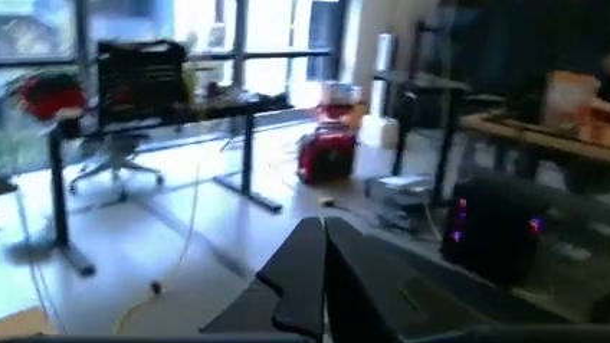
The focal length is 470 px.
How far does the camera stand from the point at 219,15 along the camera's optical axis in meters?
3.949

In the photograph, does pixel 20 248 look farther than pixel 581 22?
No

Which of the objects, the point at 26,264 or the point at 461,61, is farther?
the point at 461,61

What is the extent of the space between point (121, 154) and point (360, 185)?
1.952m

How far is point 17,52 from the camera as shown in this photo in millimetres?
3025

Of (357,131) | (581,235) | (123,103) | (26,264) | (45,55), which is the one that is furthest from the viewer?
(357,131)

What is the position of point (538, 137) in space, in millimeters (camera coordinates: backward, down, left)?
(-2739, -196, -1338)

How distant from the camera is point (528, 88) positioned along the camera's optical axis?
10.174 feet

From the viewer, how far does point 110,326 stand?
81.70 inches

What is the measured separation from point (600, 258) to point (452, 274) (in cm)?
84.2

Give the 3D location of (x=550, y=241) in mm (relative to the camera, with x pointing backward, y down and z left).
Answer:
(-2898, 419, -1475)

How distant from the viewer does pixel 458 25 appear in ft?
11.599

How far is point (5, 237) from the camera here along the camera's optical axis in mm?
2645

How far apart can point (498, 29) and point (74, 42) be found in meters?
3.016

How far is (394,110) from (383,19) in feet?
3.449

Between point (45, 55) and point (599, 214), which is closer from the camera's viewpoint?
point (599, 214)

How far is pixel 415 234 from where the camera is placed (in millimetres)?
3228

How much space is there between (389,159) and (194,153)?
1.794 meters

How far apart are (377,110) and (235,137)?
4.481 feet

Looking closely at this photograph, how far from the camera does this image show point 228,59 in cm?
411.9

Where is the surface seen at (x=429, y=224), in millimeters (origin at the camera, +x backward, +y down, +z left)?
(-3373, 370, -876)

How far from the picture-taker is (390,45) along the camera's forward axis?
13.605 ft

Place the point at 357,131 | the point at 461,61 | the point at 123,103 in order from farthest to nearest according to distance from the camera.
the point at 357,131 > the point at 461,61 > the point at 123,103
